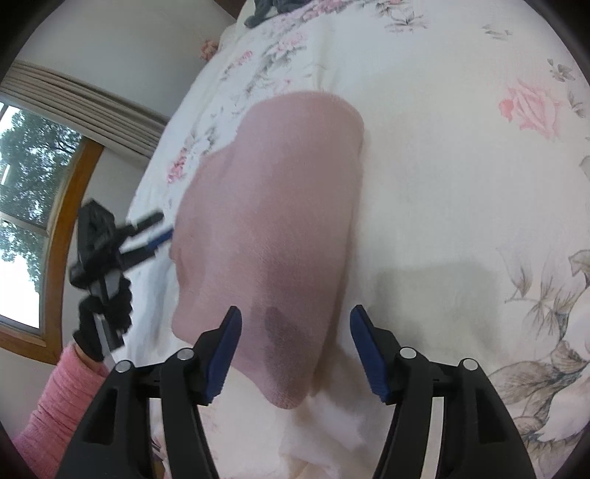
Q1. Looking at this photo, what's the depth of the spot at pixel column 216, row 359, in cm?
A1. It's 7.5 cm away.

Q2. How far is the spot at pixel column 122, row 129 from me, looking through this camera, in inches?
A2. About 35.1 in.

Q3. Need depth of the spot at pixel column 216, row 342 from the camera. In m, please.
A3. 0.083 m from the camera.

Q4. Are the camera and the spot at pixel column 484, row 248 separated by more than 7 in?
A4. no

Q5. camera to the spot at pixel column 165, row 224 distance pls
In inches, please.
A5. That's 17.3 in.

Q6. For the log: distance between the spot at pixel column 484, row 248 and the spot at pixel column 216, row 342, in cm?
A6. Somewhere around 16.3 cm.

